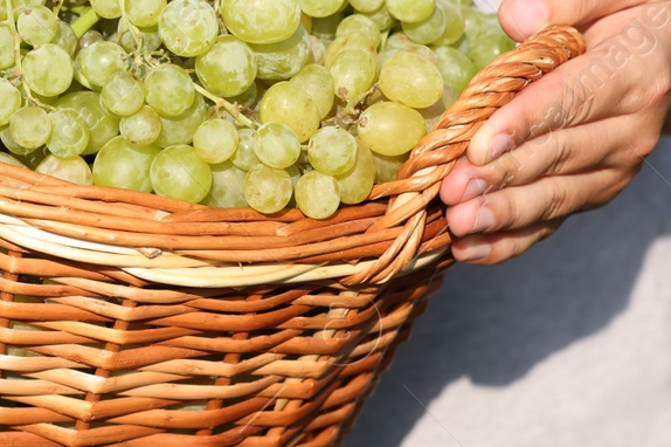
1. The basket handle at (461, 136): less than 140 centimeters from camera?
Yes.
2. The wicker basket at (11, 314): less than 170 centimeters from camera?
Yes.
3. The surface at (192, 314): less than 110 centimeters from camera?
Yes.
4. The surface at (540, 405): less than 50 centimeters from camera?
No.
